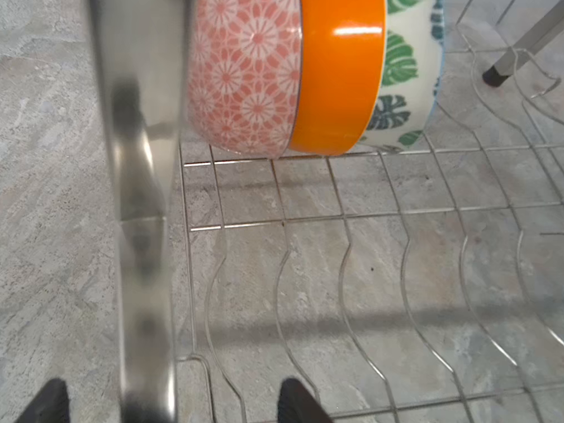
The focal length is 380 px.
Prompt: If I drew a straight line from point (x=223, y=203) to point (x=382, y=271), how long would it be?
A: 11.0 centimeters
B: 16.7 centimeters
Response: A: 11.0 centimeters

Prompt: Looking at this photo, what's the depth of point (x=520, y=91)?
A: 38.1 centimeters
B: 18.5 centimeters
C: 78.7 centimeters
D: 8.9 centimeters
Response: A: 38.1 centimeters

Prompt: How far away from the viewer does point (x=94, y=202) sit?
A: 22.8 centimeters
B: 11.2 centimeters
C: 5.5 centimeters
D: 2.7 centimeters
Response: A: 22.8 centimeters

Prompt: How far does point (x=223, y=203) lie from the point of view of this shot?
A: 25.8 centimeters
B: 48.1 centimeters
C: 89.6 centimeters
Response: A: 25.8 centimeters

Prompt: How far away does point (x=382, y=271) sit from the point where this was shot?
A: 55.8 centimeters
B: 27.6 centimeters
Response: B: 27.6 centimeters

